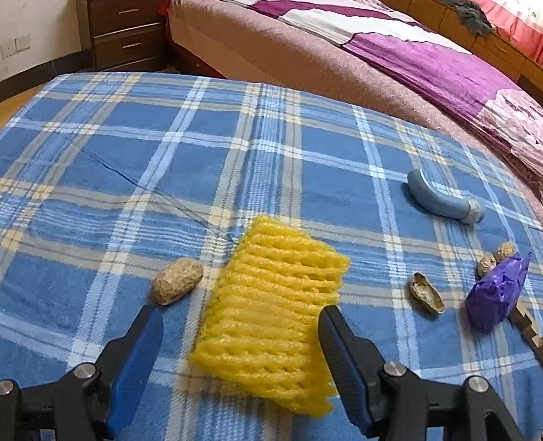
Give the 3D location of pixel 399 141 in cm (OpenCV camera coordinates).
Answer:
(12.2, -7.5, 26.2)

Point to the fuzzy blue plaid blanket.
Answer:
(100, 183)

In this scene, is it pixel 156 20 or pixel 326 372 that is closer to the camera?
pixel 326 372

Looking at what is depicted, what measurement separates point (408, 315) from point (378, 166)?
122 mm

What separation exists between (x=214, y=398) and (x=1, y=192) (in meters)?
0.180

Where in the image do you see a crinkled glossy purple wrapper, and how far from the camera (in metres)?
(496,294), 0.134 metres

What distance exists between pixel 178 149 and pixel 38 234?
0.104 m

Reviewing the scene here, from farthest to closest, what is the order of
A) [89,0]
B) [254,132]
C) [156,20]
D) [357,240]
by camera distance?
1. [156,20]
2. [89,0]
3. [254,132]
4. [357,240]

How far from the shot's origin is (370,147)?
240 millimetres

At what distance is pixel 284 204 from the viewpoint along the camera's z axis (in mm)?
177

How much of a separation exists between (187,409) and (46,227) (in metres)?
0.120

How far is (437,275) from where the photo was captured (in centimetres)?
16.8

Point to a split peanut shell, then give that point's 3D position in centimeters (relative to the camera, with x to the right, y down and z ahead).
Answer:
(427, 294), at (9.0, 4.1, 15.2)

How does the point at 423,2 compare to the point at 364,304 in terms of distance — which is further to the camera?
the point at 423,2

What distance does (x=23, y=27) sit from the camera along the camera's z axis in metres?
0.920

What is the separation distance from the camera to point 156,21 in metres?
1.190

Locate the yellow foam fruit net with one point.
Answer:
(272, 318)

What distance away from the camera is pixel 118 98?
0.218 meters

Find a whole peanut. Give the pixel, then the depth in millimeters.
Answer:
[177,283], 121 millimeters

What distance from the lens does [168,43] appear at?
1319mm

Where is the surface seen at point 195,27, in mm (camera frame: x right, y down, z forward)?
(-307, -842, 1088)

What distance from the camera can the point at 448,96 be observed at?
616mm

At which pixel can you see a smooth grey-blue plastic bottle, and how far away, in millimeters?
[442, 203], 197 millimeters
